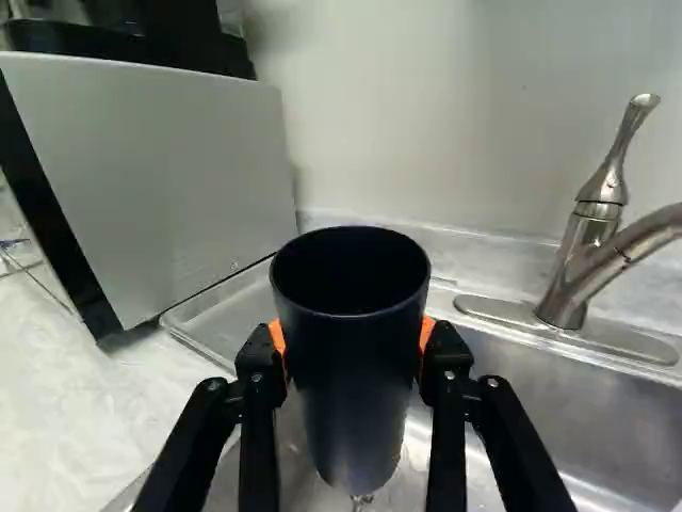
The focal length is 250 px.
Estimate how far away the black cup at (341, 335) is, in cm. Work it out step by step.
Real size ~ 15.8 cm
Opposite edges: (323, 477), (356, 226)
Size in the image = sqrt((356 - 323)**2 + (477 - 226)**2) = 253 px
Depth = focal length * real size / size in the image = 250 * 15.8 / 253 = 15.6 cm
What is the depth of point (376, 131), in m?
0.452
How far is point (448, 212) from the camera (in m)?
0.452
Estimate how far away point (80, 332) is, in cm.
35.1
